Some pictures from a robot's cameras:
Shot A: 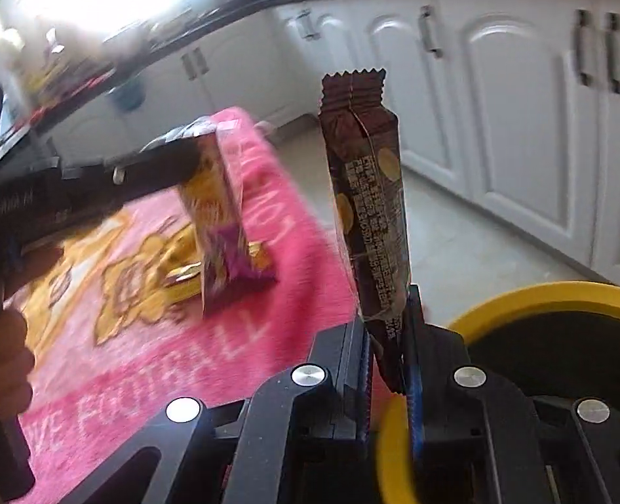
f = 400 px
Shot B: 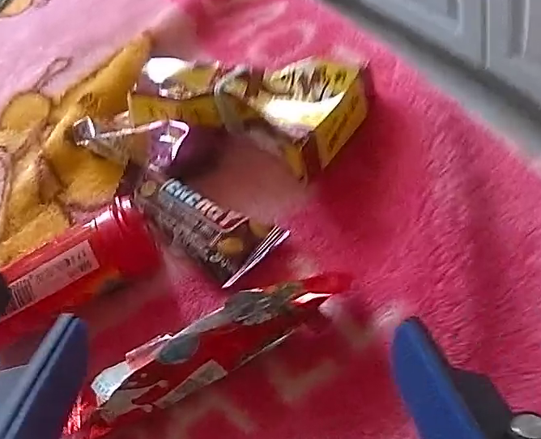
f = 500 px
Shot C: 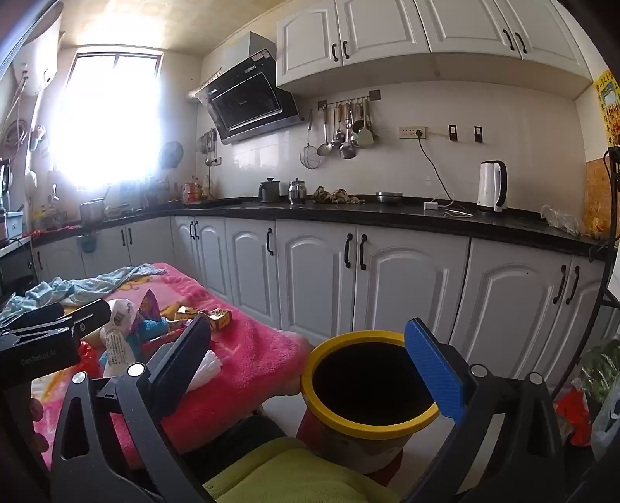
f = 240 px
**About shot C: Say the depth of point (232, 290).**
1.403m or so.

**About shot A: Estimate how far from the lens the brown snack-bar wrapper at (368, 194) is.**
The brown snack-bar wrapper at (368, 194) sits about 0.086m away.

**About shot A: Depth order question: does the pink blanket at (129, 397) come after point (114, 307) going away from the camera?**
no

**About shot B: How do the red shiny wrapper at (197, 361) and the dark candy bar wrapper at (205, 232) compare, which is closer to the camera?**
The red shiny wrapper sits closer.

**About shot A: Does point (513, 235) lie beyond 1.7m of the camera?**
no

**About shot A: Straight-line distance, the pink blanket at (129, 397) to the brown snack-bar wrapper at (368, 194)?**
It's about 0.357m.

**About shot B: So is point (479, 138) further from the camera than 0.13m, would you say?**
yes

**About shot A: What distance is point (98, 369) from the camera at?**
Looks like 0.391m.

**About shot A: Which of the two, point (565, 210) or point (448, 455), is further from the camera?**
I think point (565, 210).

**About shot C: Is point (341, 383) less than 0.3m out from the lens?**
no

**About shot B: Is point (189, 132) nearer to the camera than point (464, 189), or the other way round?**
Should be point (464, 189).

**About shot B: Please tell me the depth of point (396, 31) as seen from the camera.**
Looks like 1.098m.

